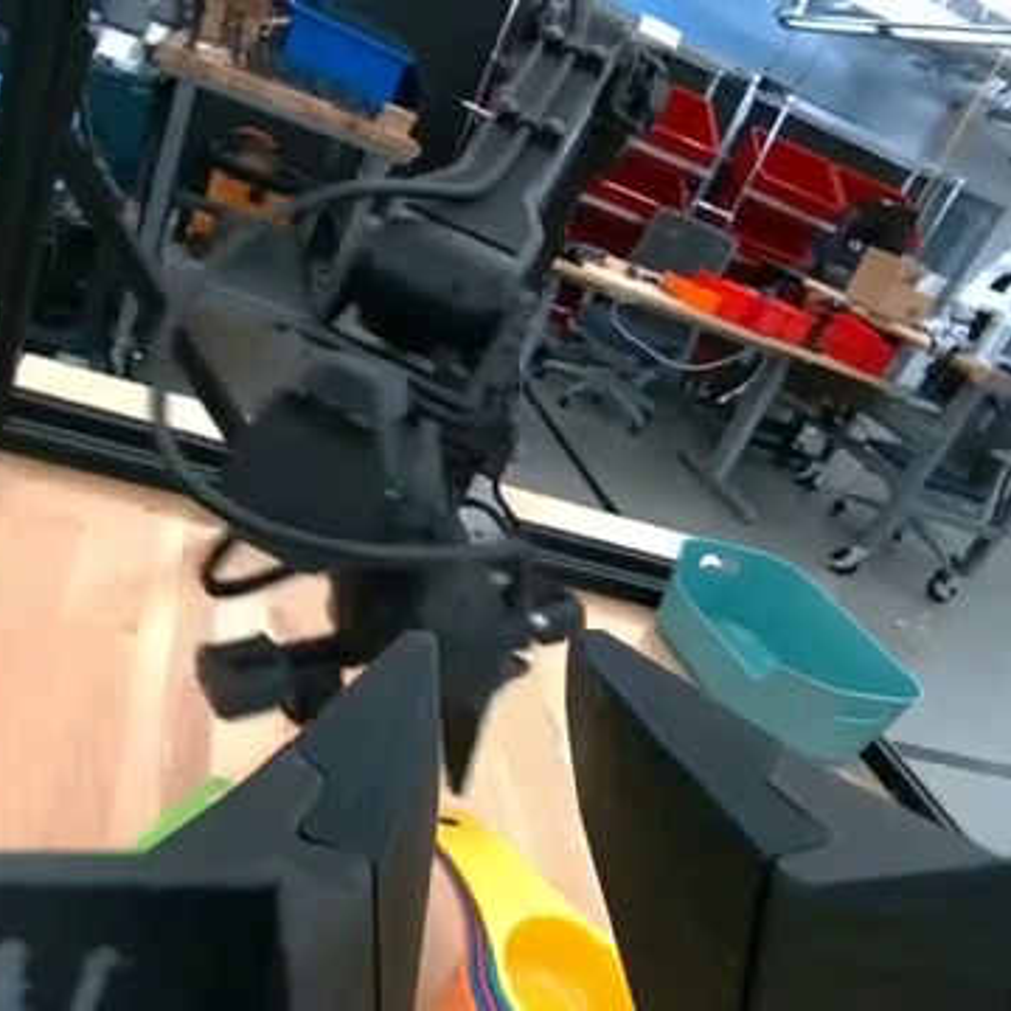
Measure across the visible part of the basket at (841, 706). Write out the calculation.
Physical size ≈ 20.8 cm
Edge pixels: (678, 559), (872, 742)
Size in pixels = √((872 − 678)² + (742 − 559)²) = 267 px
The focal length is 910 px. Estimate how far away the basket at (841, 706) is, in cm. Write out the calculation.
Depth = focal length × physical size ÷ size in pixels = 910 × 20.8 ÷ 267 = 70.9 cm
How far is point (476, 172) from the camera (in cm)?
39.8
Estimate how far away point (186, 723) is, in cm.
49.0
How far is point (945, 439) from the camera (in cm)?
342.0
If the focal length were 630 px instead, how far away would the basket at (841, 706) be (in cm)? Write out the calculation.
Depth = focal length × physical size ÷ size in pixels = 630 × 20.8 ÷ 267 = 49.1 cm
